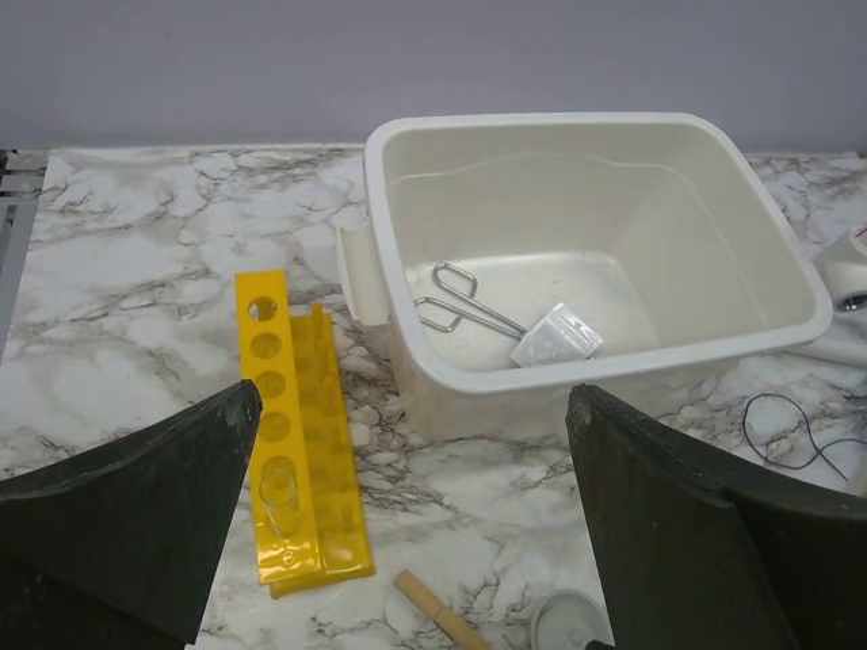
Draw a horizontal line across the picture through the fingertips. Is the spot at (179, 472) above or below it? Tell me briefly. In the picture, the spot at (179, 472) is below the fingertips.
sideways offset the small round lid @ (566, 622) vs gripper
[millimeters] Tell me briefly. 106 millimetres right, approximately.
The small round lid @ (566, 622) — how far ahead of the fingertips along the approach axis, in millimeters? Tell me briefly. Something like 7 millimetres.
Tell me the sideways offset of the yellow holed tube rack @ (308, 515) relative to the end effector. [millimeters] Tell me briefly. About 77 millimetres left, I think.
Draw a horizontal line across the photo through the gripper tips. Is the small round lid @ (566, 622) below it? Yes.
